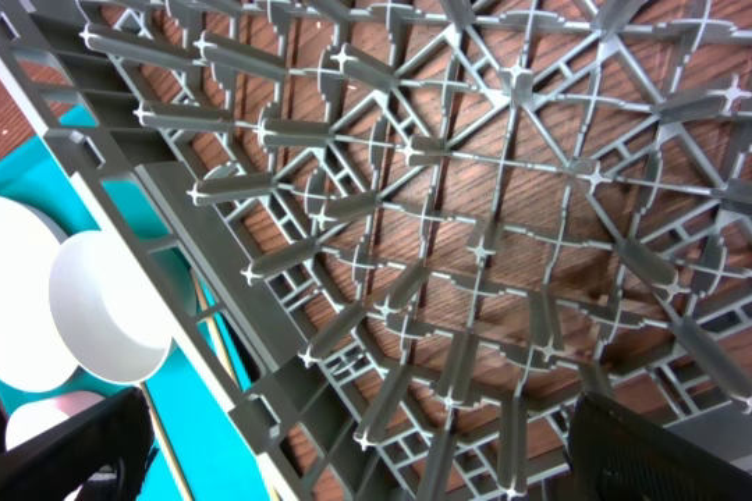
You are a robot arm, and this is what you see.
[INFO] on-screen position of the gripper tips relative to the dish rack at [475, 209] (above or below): Below.
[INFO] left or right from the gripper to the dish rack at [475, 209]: Right.
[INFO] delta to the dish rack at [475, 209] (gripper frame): Right by 7.1 cm, then down by 2.3 cm, then forward by 19.2 cm.
